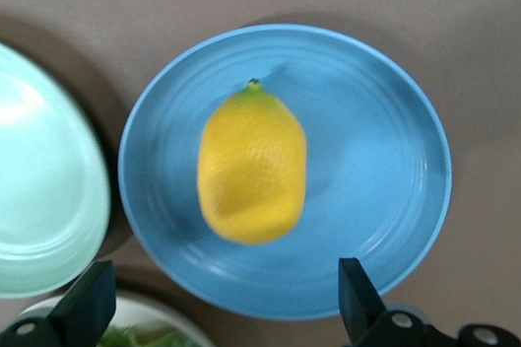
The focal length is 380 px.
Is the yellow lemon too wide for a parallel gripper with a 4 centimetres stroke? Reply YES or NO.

YES

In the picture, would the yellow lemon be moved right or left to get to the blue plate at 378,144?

right

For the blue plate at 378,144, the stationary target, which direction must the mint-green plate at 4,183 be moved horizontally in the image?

right

